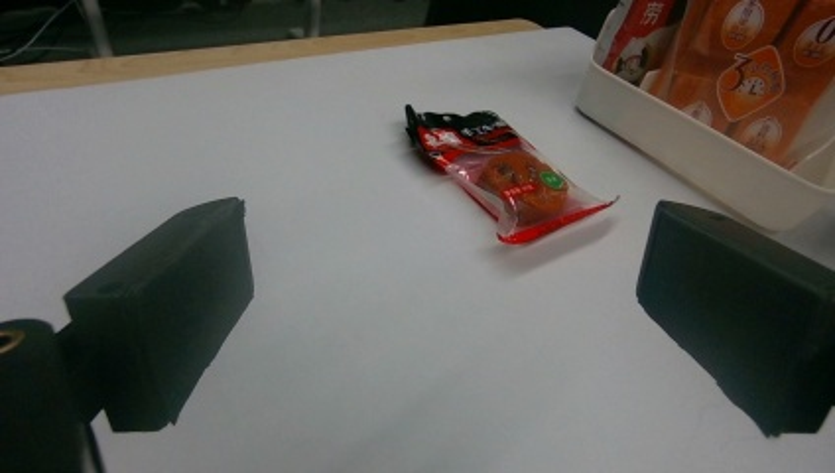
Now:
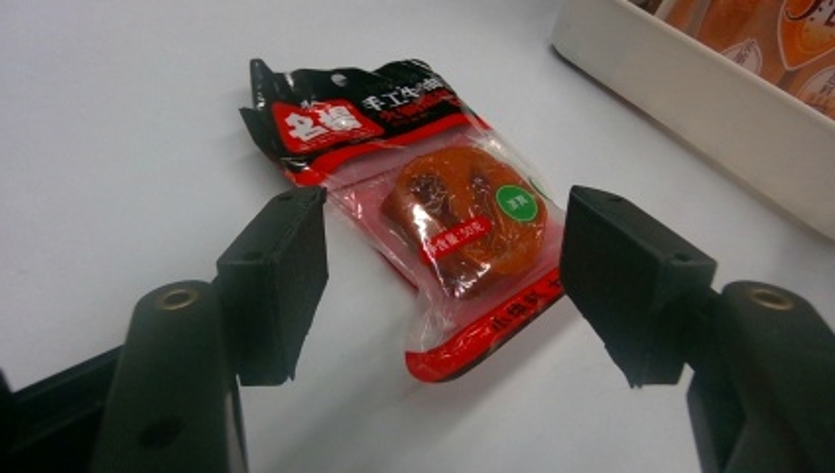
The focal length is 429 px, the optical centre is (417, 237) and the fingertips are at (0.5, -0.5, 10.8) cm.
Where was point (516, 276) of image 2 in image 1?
[551, 213]
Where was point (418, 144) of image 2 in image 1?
[496, 151]
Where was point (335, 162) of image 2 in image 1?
[452, 156]
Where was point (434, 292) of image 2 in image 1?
[509, 212]
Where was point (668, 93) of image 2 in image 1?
[650, 135]
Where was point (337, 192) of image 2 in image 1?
[455, 170]
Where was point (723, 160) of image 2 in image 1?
[690, 177]
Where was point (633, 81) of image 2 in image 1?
[628, 128]
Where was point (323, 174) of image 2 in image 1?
[447, 161]
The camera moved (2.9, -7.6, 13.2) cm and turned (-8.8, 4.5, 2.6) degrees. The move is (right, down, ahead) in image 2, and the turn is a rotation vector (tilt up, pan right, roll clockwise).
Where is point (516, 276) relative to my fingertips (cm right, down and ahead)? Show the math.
In image 1: (551, 213)
Lens distortion: small
Corrected for the turn = (551, 213) rotated by (8.8, -4.5, -2.6) degrees = (515, 142)
Disparity in y = 142 - 276 = -134 px
Pixels from centre = 142 - 237 = -95 px
Depth = (focal length × move down - pixels from centre × move ahead) / disparity = (429 × (-7.6) - (-95) × 13.2) / (-134) = (-3260.4 - (-1254)) / (-134) = -2006.4 / (-134) = 15.0 cm
Right of the camera = (x - centre x) × depth / focal length = (516 - 417) × 15.0 / 429 = 3.5 cm
Down from the camera = (y - centre y) × depth / focal length = (276 - 237) × 15.0 / 429 = 1.4 cm
Offset = (right, down, depth) - fingertips = (3.5, 1.4, 15.0) - (0.5, -0.5, 10.8) = (3.0, 1.9, 4.2) cm
Between the fingers? no
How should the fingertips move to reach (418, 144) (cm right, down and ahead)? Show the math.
In image 1: (496, 151)
Lens distortion: small
Corrected for the turn = (496, 151) rotated by (8.8, -4.5, -2.6) degrees = (459, 78)
Disparity in y = 78 - 144 = -66 px
Pixels from centre = 78 - 237 = -159 px
Depth = (focal length × move down - pixels from centre × move ahead) / disparity = (429 × (-7.6) - (-159) × 13.2) / (-66) = (-3260.4 - (-2098.8)) / (-66) = -1161.6 / (-66) = 17.6 cm
Right of the camera = (x - centre x) × depth / focal length = (418 - 417) × 17.6 / 429 = 0.0 cm
Down from the camera = (y - centre y) × depth / focal length = (144 - 237) × 17.6 / 429 = -3.8 cm
Offset = (right, down, depth) - fingertips = (0.0, -3.8, 17.6) - (0.5, -0.5, 10.8) = (-0.5, -3.3, 6.8) cm
Between the fingers? no
